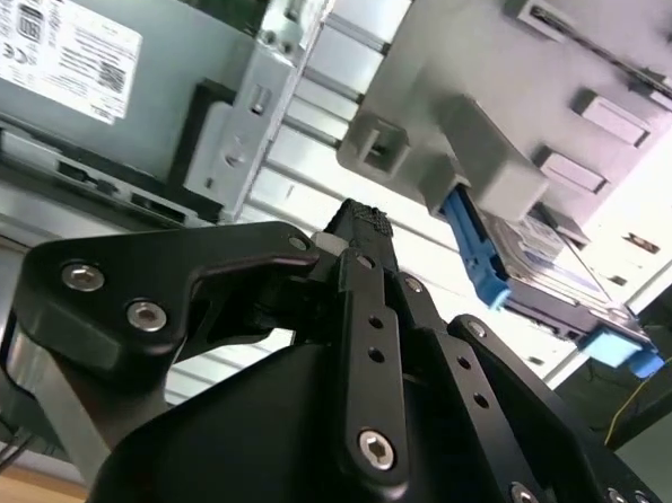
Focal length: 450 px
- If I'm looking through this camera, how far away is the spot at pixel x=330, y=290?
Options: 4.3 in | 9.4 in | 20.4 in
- 4.3 in
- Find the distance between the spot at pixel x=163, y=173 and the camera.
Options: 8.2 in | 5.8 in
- 8.2 in
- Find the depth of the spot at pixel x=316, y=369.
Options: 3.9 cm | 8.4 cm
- 8.4 cm
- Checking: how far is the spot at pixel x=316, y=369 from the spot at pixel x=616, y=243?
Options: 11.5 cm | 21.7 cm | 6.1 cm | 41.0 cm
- 41.0 cm
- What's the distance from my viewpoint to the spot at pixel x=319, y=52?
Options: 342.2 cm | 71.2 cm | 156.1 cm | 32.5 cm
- 32.5 cm
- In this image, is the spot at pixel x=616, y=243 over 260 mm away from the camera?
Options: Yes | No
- Yes
